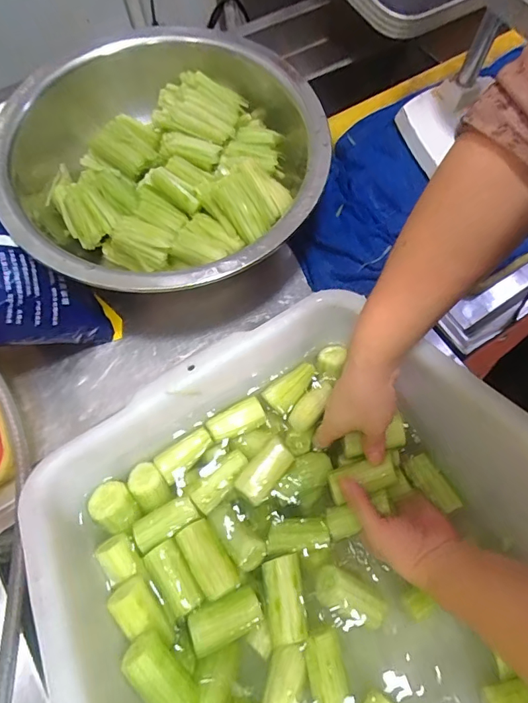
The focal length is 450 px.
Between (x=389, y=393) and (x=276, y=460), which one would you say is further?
(x=276, y=460)

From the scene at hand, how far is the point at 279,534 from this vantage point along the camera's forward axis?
0.441 m

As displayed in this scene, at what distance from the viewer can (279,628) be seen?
0.408 m

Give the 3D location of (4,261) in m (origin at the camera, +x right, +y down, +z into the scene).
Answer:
(-0.232, -0.081, 0.408)

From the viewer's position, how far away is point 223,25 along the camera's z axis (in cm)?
81.2

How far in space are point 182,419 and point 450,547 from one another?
271mm

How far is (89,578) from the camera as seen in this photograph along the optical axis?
1.346ft

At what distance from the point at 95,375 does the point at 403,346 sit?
31.2cm

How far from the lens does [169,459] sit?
45.8 centimetres

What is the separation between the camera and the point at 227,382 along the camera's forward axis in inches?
18.20

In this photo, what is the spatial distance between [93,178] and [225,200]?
0.163 m

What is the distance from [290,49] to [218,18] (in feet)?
0.796

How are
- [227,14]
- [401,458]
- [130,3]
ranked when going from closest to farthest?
[401,458] → [227,14] → [130,3]

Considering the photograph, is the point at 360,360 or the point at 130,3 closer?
the point at 360,360

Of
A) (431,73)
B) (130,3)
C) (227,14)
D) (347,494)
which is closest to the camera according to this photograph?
(347,494)

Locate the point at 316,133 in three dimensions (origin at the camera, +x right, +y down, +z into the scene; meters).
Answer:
(0.056, -0.231, 0.469)

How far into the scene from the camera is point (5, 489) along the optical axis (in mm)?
435

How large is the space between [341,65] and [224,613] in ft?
2.365

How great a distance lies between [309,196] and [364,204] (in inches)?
5.26

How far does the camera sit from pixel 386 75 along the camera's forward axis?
707mm

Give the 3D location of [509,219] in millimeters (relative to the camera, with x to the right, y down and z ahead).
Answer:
(160, -86, 289)

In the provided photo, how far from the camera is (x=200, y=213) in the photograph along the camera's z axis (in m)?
0.482

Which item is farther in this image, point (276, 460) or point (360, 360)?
point (276, 460)
